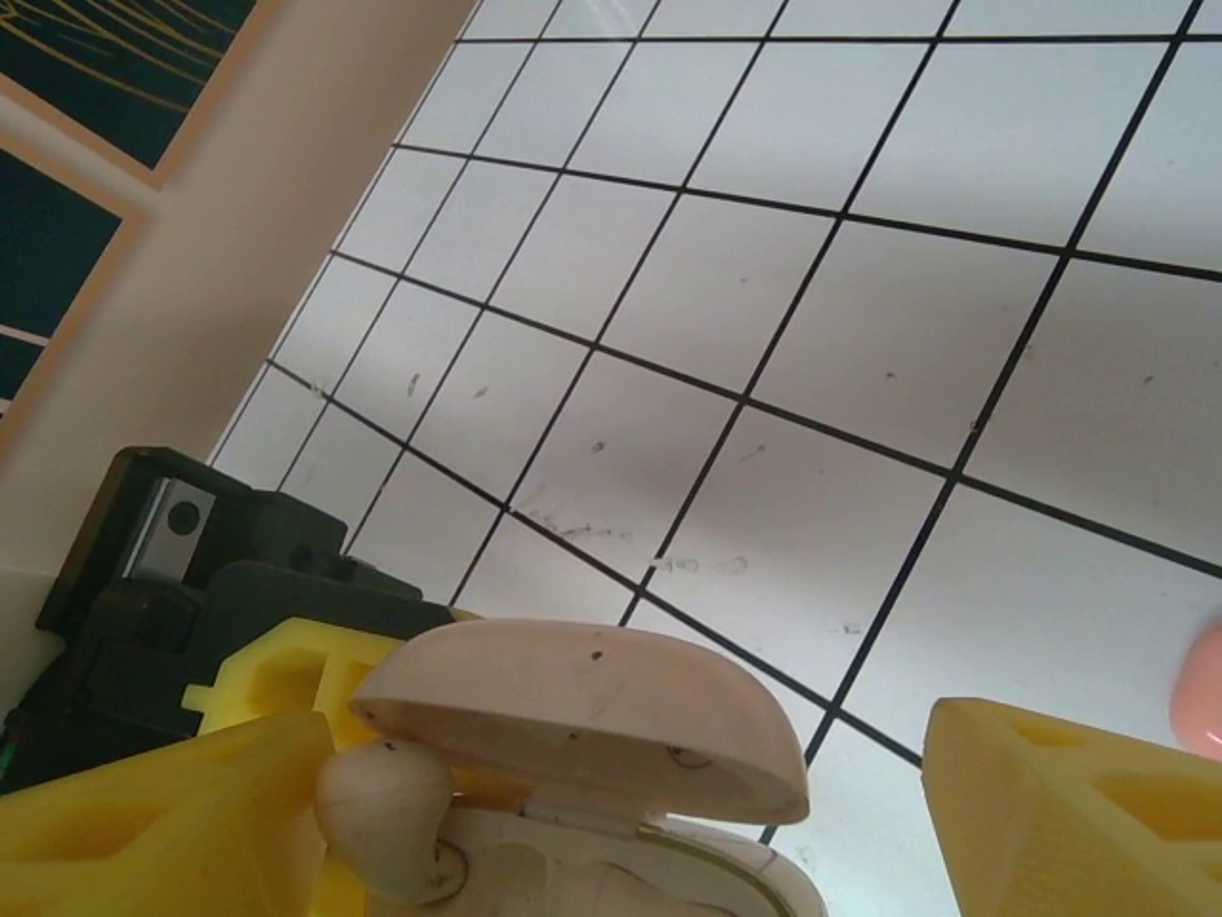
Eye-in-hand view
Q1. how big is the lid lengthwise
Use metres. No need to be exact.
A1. 0.04 m.

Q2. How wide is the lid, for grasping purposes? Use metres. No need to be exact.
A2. 0.02 m.

